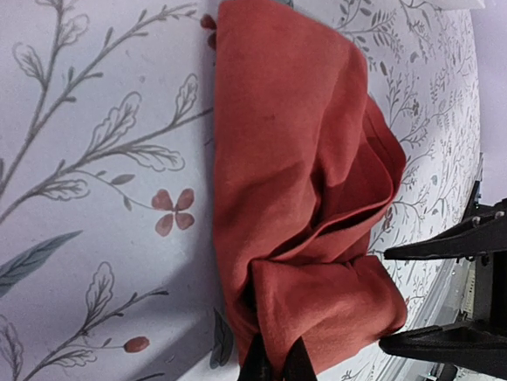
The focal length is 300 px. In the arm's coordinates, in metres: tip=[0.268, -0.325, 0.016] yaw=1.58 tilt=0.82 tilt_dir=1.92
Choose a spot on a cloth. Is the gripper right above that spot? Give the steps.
Cloth: at (311, 160)
Where the gripper would land: (246, 326)
Error right in the image ≈ 0.014 m
Error up in the image ≈ 0.063 m
Image right, in the arm's axes = (cos(yaw), sin(yaw)) = (cos(1.58), sin(1.58)) = (-0.009, 1.000)
Image up, in the arm's axes = (-sin(yaw), cos(yaw)) = (-1.000, -0.009)
Move = error right · image right + error up · image up = 0.014 · (-0.009, 1.000) + 0.063 · (-1.000, -0.009) = (-0.063, 0.013) m
New position = tip + move = (0.268, -0.325) + (-0.063, 0.013) = (0.205, -0.312) m
Distance to move = √((-0.063)² + 0.013²) = 0.064 m
Lined up (within 0.02 m)? 0.064 ≥ 0.02, so no
